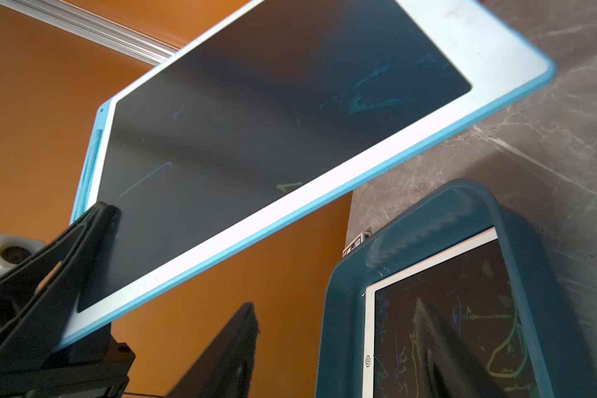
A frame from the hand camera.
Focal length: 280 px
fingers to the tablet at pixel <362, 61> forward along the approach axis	3.6 inches
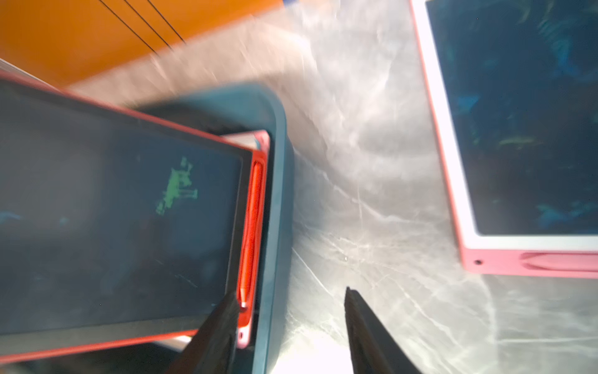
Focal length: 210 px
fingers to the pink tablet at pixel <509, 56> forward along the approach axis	5.9 inches
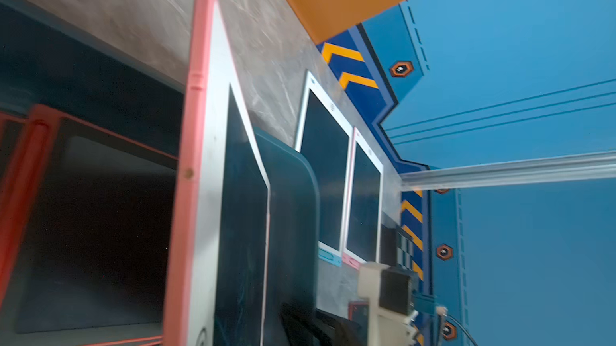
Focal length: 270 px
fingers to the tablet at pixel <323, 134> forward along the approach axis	16.2 inches
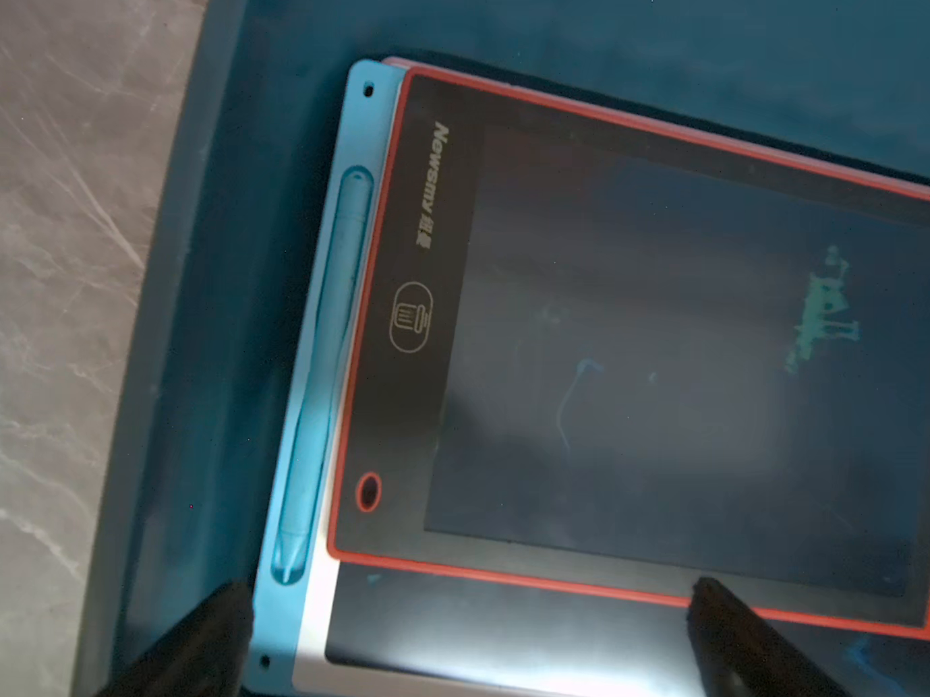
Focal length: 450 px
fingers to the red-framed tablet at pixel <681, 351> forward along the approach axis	2.9 inches
